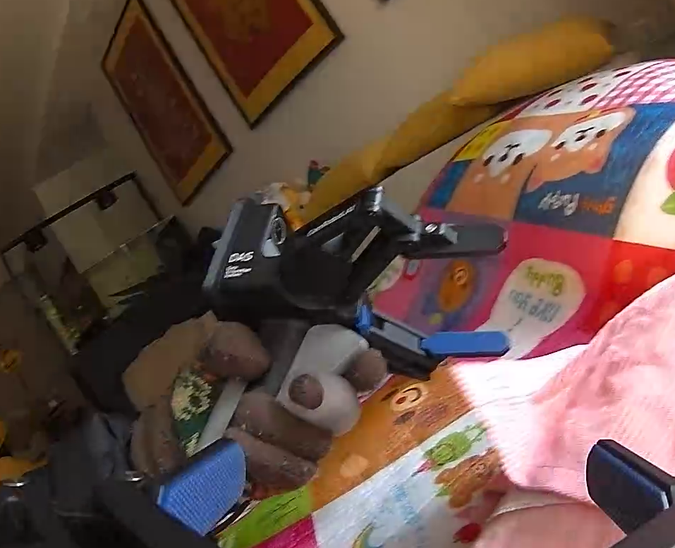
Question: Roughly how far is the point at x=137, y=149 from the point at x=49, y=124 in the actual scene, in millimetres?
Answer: 742

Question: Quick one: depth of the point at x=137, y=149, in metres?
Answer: 2.90

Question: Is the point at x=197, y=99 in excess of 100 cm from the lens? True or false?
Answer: True

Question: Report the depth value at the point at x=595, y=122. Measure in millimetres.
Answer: 585

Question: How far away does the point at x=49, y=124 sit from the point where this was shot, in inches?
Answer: 117

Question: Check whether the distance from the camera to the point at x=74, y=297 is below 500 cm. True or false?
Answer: True

